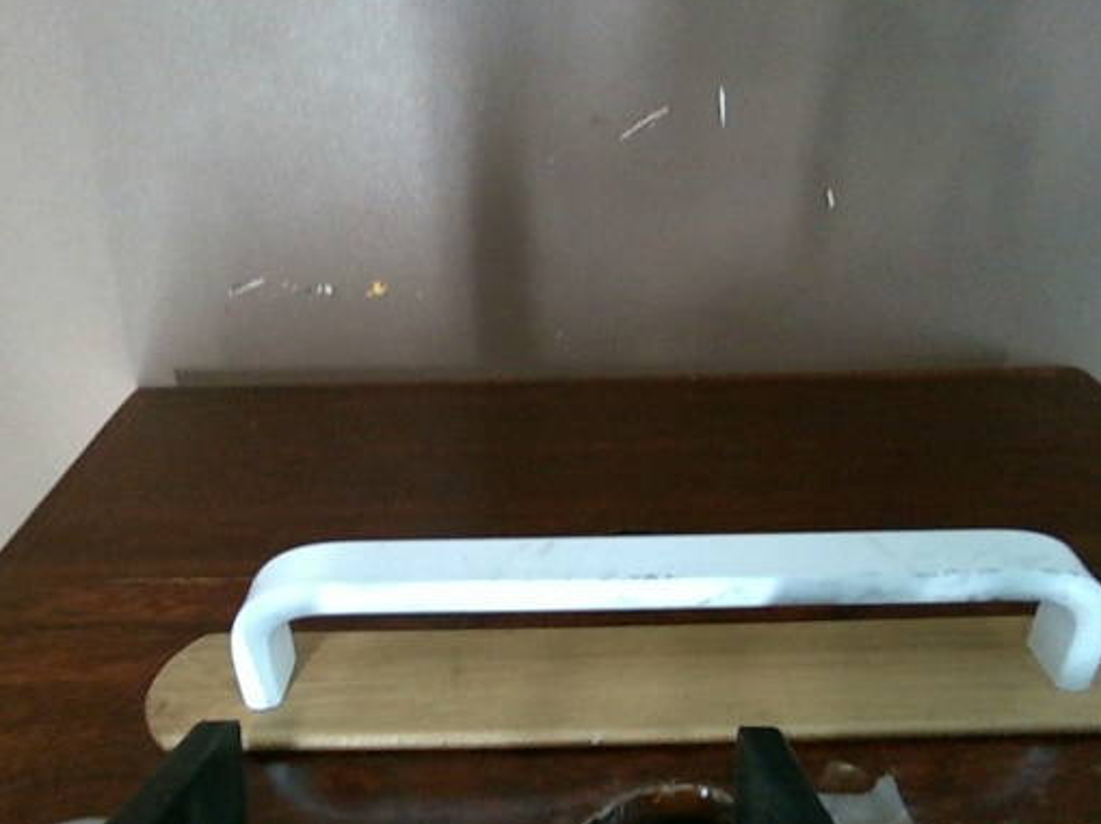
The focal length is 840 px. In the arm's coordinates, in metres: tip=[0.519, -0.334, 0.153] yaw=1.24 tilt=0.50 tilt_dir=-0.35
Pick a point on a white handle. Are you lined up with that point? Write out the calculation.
White handle: at (665, 569)
Where the gripper would land: (490, 747)
Offset right in the image ≈ 0.034 m
Offset up in the image ≈ 0.035 m
Image right, in the arm's axes = (cos(yaw), sin(yaw)) = (cos(1.24), sin(1.24)) = (0.325, 0.946)
Image up, in the arm's axes = (-sin(yaw), cos(yaw)) = (-0.946, 0.325)
Move = offset right × image right + offset up × image up = 0.034 × (0.325, 0.946) + 0.035 × (-0.946, 0.325) = (-0.022, 0.044) m
Goal = tip + move = (0.519, -0.334) + (-0.022, 0.044) = (0.497, -0.290) m
Distance to move = √((-0.022)² + 0.044²) = 0.049 m
Lined up (within 0.02 m)? 0.049 ≥ 0.02, so no
